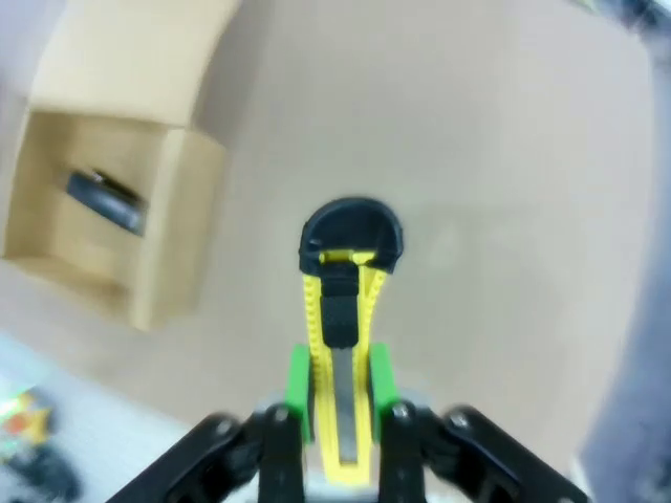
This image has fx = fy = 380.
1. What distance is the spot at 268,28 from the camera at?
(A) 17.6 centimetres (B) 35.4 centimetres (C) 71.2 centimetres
B
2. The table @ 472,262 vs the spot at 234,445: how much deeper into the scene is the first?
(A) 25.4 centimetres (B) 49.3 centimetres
A
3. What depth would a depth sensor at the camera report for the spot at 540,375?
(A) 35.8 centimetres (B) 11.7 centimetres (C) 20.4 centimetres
A
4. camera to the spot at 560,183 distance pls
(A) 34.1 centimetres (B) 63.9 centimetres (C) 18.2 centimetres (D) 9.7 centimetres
A
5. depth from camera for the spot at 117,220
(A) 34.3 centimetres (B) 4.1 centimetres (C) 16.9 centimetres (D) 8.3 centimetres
A
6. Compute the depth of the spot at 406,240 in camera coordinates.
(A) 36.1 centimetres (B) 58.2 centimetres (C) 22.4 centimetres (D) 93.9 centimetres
A
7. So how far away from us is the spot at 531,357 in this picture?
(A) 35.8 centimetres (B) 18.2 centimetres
A
